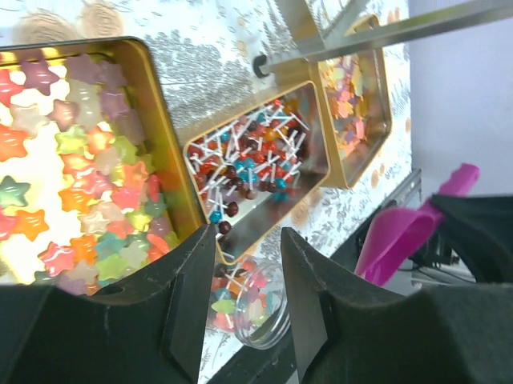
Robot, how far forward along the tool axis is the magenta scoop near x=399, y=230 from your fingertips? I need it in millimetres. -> 91mm
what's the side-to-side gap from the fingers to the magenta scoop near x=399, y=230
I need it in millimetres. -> 149mm to the right
